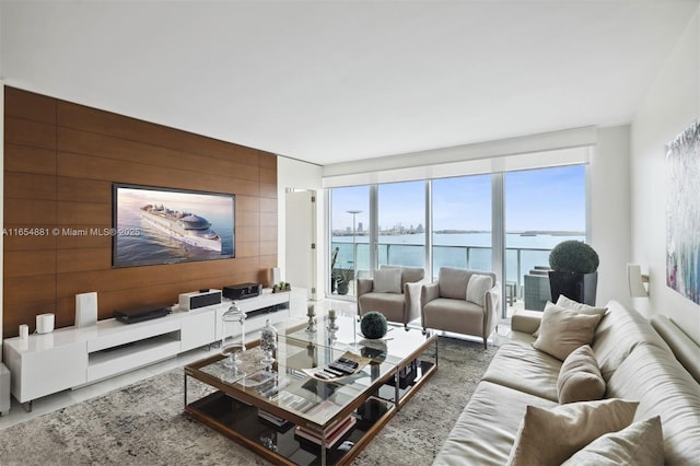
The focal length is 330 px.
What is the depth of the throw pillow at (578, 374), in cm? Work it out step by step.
Edges: (583, 345), (583, 401)
True size ≈ 28.7 cm
Apparent size = 401 − 345 = 56 px
Depth = focal length × true size / apparent size = 330 × 28.7 / 56 = 169.1 cm
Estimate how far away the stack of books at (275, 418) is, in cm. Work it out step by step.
Edges: (257, 411), (287, 424)
True size ≈ 21.3 cm
Apparent size = √((287 − 257)² + (424 − 411)²) = 33 px
Depth = focal length × true size / apparent size = 330 × 21.3 / 33 = 213.0 cm
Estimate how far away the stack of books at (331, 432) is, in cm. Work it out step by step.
Edges: (294, 434), (356, 420)
True size ≈ 38.0 cm
Apparent size = √((356 − 294)² + (434 − 420)²) = 64 px
Depth = focal length × true size / apparent size = 330 × 38.0 / 64 = 195.9 cm
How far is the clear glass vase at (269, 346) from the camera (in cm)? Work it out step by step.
Edges: (269, 320), (267, 366)
True size ≈ 35.5 cm
Apparent size = √((269 − 267)² + (366 − 320)²) = 46 px
Depth = focal length × true size / apparent size = 330 × 35.5 / 46 = 254.7 cm
